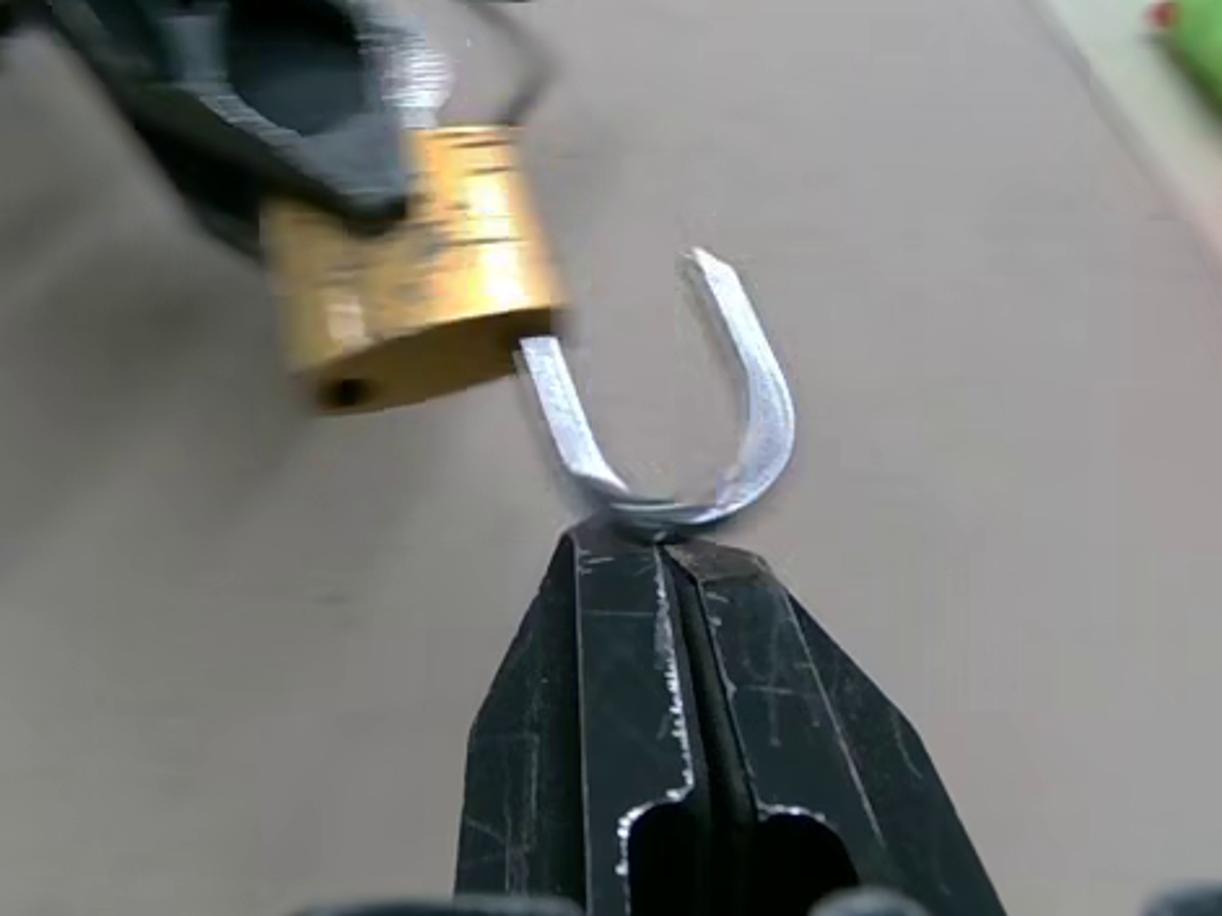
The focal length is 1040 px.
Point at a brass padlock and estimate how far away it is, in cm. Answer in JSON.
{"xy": [411, 315], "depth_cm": 9.2}
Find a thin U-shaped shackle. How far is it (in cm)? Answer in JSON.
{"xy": [652, 517], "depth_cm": 9.7}
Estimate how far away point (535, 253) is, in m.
0.100
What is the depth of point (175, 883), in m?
0.138
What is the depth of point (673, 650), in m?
0.073
